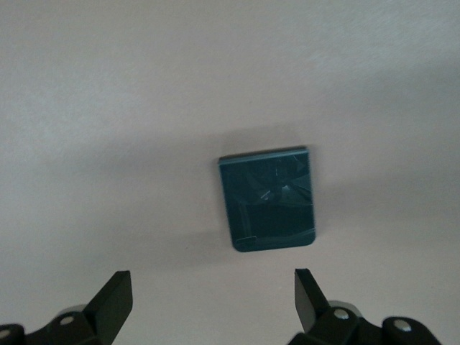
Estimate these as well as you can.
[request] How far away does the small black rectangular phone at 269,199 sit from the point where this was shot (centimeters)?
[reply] 22.2
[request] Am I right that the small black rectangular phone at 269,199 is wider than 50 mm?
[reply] yes
